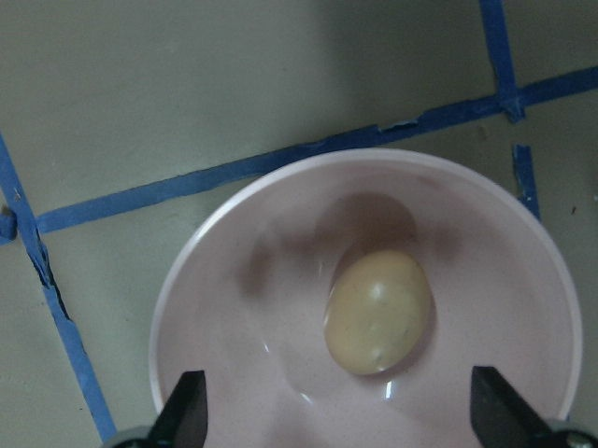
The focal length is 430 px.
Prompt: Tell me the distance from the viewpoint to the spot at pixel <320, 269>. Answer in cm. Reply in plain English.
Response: The distance between the lens and the spot at pixel <320, 269> is 20.6cm.

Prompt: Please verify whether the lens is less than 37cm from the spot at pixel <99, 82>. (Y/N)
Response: Y

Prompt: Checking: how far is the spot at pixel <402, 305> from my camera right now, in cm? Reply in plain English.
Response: From the viewpoint of this photo, the spot at pixel <402, 305> is 17.9cm away.

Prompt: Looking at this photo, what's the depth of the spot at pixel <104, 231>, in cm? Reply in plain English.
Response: The z-distance from the camera to the spot at pixel <104, 231> is 20.7cm.

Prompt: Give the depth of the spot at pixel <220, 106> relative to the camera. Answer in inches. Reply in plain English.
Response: From the viewpoint of this photo, the spot at pixel <220, 106> is 7.7in away.

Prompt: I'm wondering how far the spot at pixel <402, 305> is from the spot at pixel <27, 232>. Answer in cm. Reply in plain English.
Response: From the spot at pixel <27, 232> to the spot at pixel <402, 305> it is 17.8cm.

